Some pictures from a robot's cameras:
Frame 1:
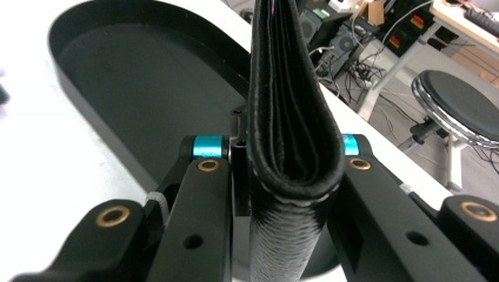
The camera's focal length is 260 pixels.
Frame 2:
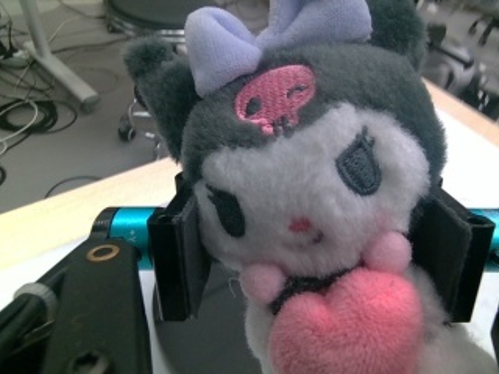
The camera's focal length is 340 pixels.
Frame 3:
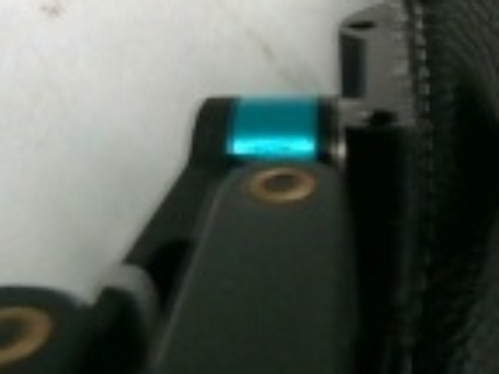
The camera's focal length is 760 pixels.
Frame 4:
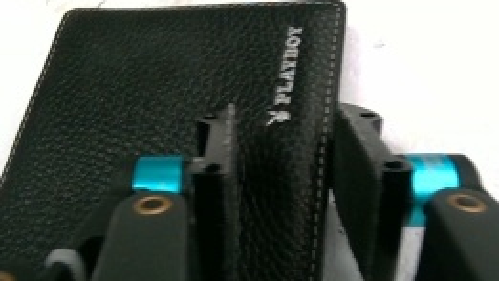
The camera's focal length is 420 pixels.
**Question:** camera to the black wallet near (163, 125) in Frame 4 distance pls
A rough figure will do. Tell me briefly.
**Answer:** Approximately 5 inches.

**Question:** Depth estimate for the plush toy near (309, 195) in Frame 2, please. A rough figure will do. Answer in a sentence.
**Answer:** The plush toy near (309, 195) in Frame 2 sits about 3 inches away.

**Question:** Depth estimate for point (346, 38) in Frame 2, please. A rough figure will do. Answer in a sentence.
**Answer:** I'd say 3 inches.

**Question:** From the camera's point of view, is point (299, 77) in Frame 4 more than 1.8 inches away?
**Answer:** yes

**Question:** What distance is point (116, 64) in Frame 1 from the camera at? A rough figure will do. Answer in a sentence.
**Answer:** I'd estimate 9 inches.

